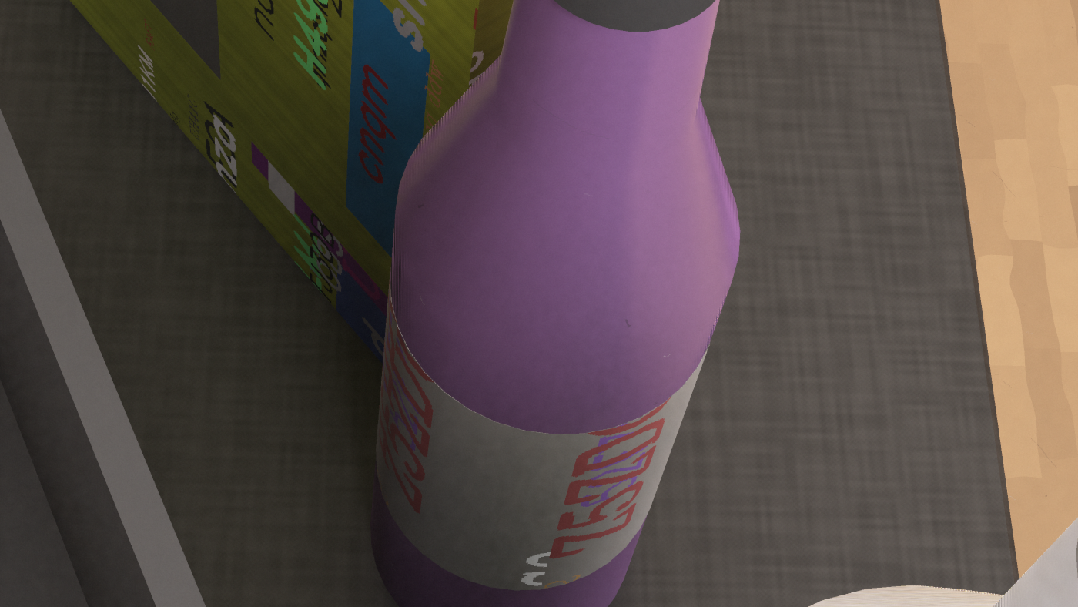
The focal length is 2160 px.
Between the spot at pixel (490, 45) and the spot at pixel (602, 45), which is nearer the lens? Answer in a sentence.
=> Of the spot at pixel (602, 45) and the spot at pixel (490, 45), the lower depth value goes to the spot at pixel (602, 45).
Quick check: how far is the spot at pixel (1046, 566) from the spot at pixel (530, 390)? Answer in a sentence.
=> The spot at pixel (1046, 566) and the spot at pixel (530, 390) sit about 17.0 centimetres from each other.
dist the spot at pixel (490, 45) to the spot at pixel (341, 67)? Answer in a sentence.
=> The spot at pixel (490, 45) and the spot at pixel (341, 67) are 5.8 centimetres apart.
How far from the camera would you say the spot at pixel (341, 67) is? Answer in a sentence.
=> By my estimate, the spot at pixel (341, 67) is 42.9 centimetres from the camera.
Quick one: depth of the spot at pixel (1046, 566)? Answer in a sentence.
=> The depth at the spot at pixel (1046, 566) is 20.3 centimetres.
